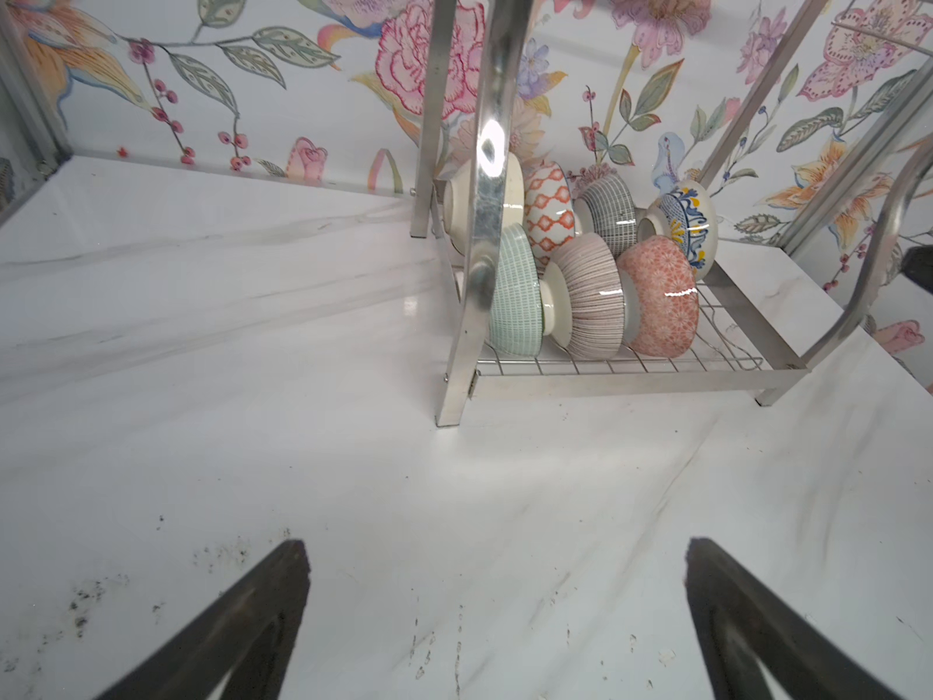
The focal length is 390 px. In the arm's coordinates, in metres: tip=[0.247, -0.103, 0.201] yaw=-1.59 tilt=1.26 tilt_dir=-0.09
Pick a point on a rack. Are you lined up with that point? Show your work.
Rack: at (470, 284)
Going straight down, the gripper lands at: (417, 680)
Error right in the picture ≈ -0.002 m
Error up in the picture ≈ 0.166 m
Picture right, in the arm's axes = (cos(yaw), sin(yaw)) = (cos(-1.59), sin(-1.59)) = (-0.019, -1.000)
Picture up, in the arm's axes = (-sin(yaw), cos(yaw)) = (1.000, -0.019)
Move = error right × picture right + error up × picture up = -0.002 × (-0.019, -1.000) + 0.166 × (1.000, -0.019) = (0.166, -0.001) m
Target = tip + move = (0.247, -0.103) + (0.166, -0.001) = (0.413, -0.104) m
Distance to move = √(0.166² + (-0.001)²) = 0.166 m
Lined up (within 0.02 m)? 0.166 ≥ 0.02, so no
